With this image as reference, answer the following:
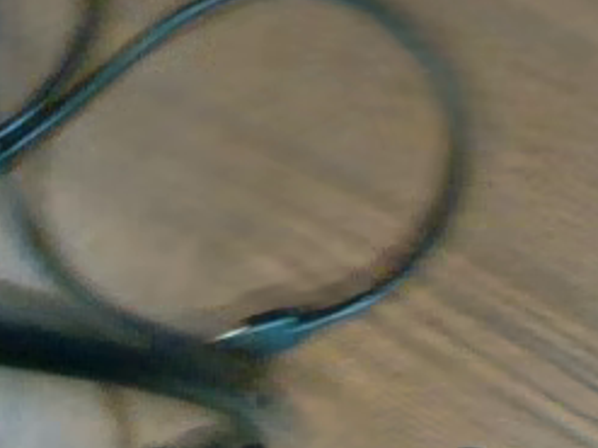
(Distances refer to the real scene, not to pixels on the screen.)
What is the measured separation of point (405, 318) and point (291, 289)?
0.146 feet

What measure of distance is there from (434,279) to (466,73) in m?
0.08

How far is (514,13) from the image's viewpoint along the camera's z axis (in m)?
0.30

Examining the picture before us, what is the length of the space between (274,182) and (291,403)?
0.275ft

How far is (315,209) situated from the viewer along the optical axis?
0.30 metres

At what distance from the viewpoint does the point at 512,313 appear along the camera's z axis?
0.945ft

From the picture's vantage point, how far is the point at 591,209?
0.29m

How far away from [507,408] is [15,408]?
186 mm

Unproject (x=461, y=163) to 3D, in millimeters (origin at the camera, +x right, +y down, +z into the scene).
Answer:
(63, -23, 298)

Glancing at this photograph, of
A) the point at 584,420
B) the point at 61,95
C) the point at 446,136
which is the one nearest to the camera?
the point at 584,420

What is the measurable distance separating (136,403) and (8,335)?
0.191ft

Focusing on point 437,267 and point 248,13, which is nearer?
point 437,267

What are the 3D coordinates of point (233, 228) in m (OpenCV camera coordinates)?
(-0.024, 0.002, 0.309)

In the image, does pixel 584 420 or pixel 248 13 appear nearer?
pixel 584 420

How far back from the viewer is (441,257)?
295 mm

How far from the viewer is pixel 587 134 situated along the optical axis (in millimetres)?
293

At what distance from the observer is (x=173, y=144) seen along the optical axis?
317 mm

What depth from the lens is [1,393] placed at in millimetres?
314

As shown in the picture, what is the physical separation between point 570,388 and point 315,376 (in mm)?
93

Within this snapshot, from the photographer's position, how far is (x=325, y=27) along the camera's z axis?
31.4 cm

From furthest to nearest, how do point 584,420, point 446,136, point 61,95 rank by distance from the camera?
point 61,95
point 446,136
point 584,420

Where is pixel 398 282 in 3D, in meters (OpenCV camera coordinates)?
(0.038, 0.022, 0.296)
